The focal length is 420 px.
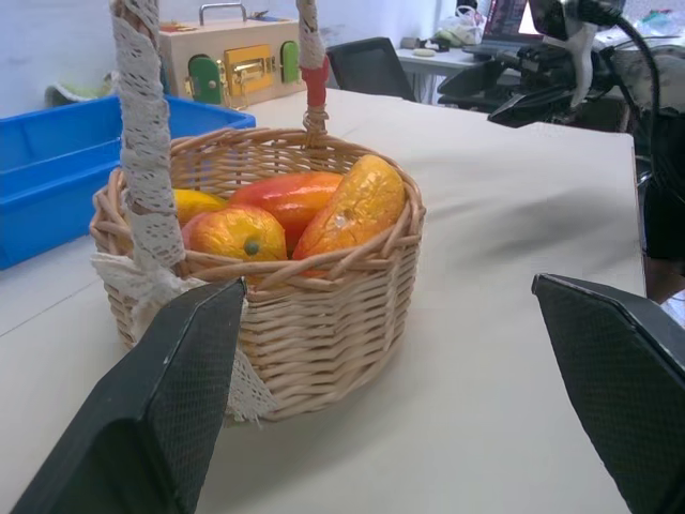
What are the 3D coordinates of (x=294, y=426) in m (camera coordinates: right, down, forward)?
(-0.026, 0.092, 0.230)

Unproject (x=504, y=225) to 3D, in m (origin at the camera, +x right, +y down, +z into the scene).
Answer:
(0.162, -0.033, 0.421)

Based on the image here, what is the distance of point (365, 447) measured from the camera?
0.729 feet

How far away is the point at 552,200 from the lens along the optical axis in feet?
1.548

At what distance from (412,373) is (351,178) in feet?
0.416

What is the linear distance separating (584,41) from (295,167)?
0.838 ft

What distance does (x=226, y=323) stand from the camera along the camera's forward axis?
88 millimetres

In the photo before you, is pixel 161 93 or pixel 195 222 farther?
pixel 195 222

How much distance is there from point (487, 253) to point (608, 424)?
1.044ft

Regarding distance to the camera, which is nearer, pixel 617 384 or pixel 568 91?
pixel 617 384

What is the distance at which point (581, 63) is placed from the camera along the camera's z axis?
34.6cm

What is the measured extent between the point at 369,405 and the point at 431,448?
0.041 meters

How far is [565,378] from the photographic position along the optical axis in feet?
0.289

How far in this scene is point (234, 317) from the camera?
94mm

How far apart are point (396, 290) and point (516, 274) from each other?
0.168 meters

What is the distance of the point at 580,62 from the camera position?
345 millimetres

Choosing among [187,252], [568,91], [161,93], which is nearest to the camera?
[161,93]

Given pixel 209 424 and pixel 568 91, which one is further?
pixel 568 91

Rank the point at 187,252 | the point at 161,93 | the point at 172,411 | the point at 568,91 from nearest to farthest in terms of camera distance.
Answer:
the point at 172,411, the point at 161,93, the point at 187,252, the point at 568,91

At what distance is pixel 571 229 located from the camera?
420 mm

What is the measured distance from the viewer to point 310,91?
1.045ft

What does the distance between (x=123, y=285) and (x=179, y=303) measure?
0.119 meters

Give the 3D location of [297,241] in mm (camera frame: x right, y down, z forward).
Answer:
(-28, -11, 265)
